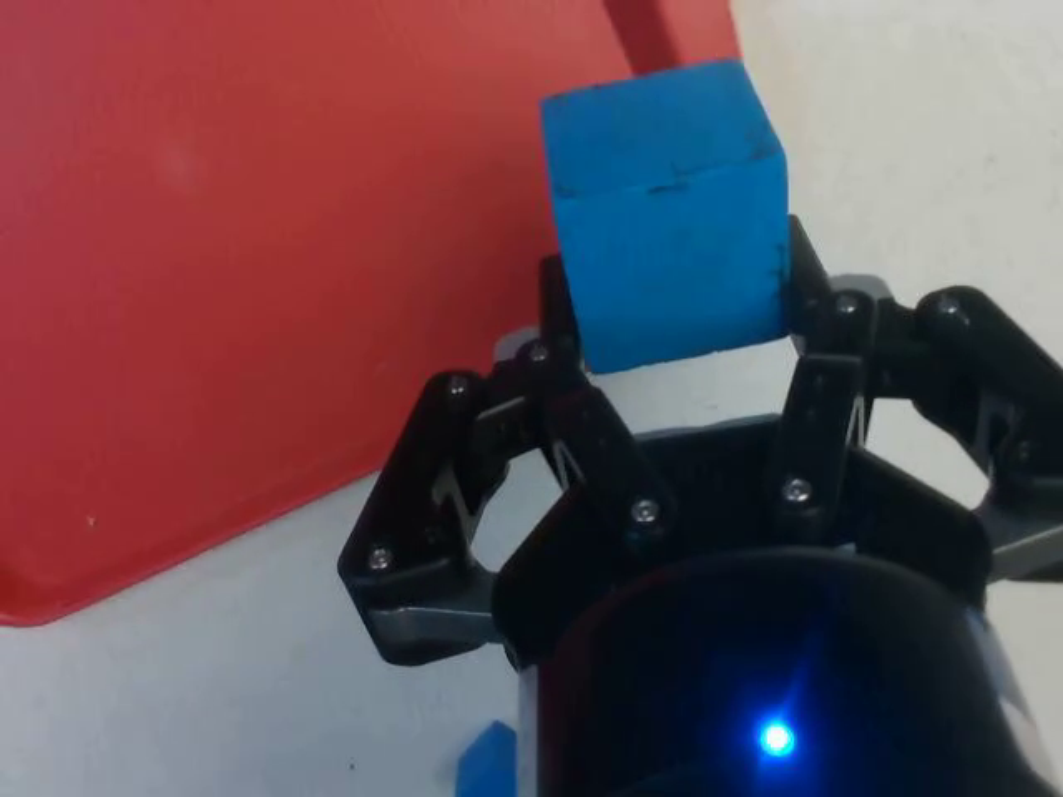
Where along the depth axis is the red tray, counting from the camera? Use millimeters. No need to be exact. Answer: About 387 millimetres.
